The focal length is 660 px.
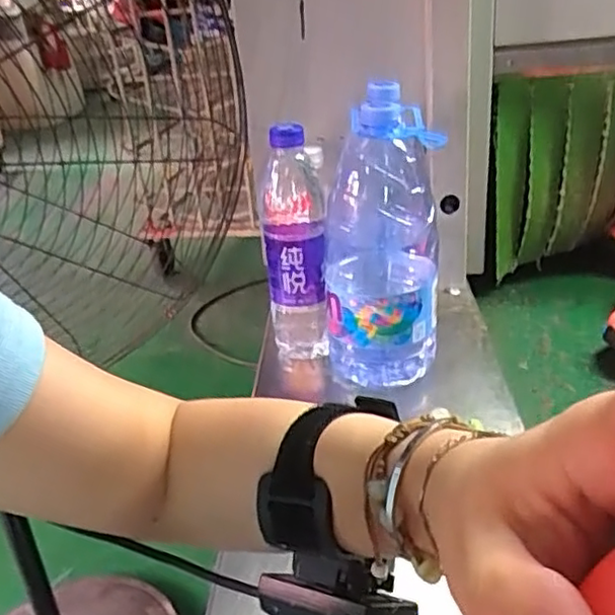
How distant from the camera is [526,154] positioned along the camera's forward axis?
29.25 inches

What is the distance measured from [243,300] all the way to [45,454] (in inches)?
82.80

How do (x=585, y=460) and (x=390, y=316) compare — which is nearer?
(x=585, y=460)

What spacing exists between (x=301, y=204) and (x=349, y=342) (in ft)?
0.471

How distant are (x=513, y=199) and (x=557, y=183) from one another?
0.054 meters

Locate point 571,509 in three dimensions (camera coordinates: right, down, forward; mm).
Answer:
(59, 45, 146)

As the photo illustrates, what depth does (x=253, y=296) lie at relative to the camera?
236.2 cm

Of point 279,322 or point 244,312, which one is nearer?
point 279,322

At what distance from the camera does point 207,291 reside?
2.409 metres

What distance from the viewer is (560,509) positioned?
0.147 metres

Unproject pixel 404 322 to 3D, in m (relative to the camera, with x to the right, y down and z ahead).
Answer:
(0.084, 0.013, 0.569)

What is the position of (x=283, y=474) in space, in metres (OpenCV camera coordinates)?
(-0.010, 0.068, 0.269)

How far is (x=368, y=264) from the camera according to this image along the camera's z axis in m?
0.663

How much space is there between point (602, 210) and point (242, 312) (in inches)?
66.04

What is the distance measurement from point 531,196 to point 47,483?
2.094ft

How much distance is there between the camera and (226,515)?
301 millimetres

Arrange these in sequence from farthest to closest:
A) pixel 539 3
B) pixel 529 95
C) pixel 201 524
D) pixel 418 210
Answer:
pixel 539 3, pixel 529 95, pixel 418 210, pixel 201 524

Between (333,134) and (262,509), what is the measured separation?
20.67 inches

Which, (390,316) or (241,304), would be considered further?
(241,304)

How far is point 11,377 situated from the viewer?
25.3cm

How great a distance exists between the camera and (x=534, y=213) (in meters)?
0.771

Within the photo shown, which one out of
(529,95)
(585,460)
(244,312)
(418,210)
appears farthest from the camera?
(244,312)

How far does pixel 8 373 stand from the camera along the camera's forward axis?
9.94 inches
